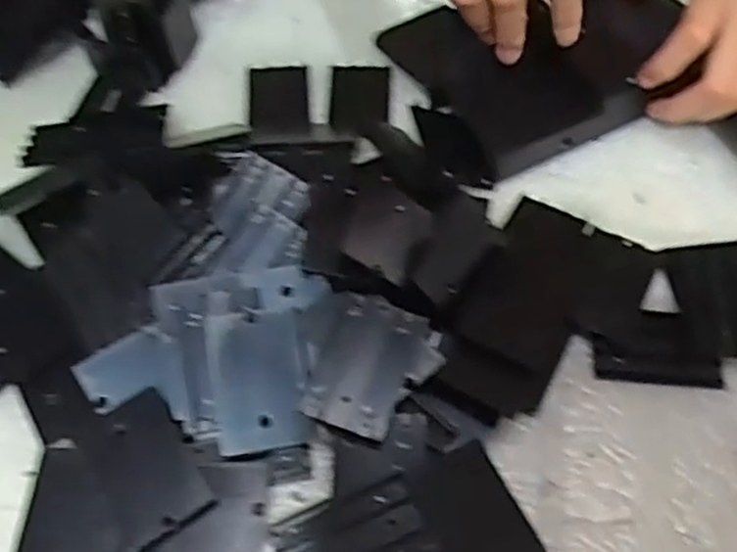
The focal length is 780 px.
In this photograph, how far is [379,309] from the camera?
319 mm

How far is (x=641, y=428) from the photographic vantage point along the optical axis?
318 millimetres

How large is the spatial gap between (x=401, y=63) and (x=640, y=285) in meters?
0.186

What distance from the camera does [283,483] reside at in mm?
303

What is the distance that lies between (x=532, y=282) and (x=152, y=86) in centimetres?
23.2

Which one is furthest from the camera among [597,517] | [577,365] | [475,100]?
[475,100]

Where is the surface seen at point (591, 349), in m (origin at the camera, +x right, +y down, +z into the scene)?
(0.097, 0.032, 0.338)

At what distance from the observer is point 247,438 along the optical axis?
0.305m

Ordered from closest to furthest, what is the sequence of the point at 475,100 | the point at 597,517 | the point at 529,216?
the point at 597,517
the point at 529,216
the point at 475,100

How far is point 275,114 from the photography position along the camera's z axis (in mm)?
420

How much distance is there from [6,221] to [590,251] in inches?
10.90

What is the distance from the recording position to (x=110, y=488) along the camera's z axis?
297 millimetres

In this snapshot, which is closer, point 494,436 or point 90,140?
point 494,436

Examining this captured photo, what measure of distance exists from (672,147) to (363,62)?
0.176 meters

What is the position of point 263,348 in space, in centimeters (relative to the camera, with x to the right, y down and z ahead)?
(-4.2, 2.9, 31.3)

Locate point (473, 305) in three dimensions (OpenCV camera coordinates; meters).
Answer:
(0.045, 0.013, 0.333)

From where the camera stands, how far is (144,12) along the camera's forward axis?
41.0cm

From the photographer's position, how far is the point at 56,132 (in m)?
0.398

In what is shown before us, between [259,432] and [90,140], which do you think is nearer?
[259,432]

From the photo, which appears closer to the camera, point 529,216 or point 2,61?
point 529,216

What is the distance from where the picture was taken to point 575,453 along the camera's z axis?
31.5cm

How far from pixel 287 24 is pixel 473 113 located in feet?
0.448

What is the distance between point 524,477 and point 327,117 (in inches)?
8.49
